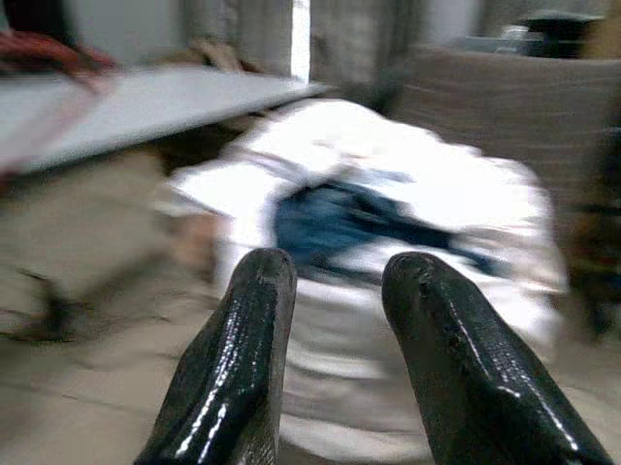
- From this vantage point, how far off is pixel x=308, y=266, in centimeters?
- around 32.5cm
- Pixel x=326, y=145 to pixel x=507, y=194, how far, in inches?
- around 7.7in
